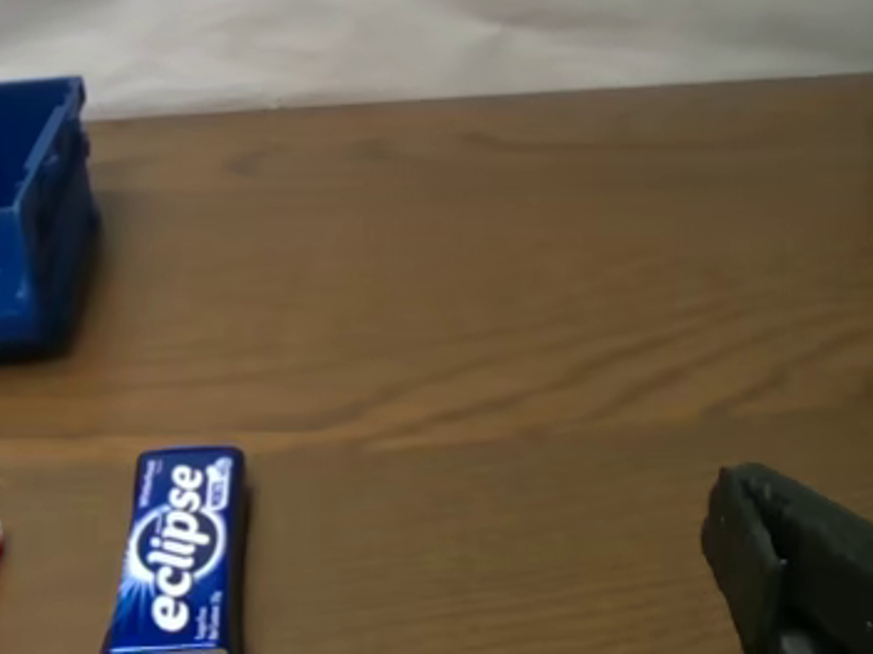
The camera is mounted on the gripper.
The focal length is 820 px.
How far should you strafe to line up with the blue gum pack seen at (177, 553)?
left 53 millimetres
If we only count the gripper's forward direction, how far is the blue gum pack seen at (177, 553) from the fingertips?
105 millimetres
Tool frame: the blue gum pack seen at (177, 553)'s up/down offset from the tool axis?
down 147 millimetres
